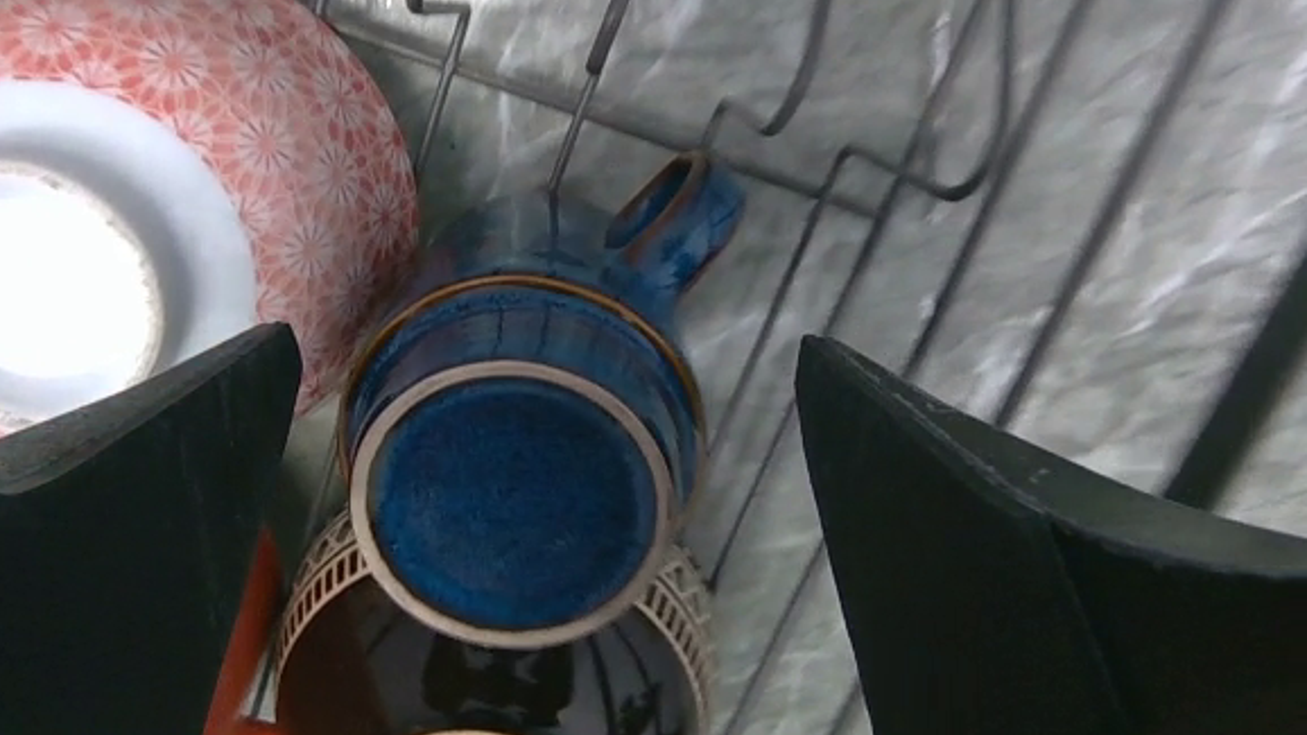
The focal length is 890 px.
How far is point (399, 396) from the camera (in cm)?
13.0
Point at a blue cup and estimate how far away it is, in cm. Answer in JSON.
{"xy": [521, 426], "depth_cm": 13.2}
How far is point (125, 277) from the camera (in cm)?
14.6
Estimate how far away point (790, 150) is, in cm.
22.5
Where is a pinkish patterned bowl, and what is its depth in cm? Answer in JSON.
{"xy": [127, 159], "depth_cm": 14.8}
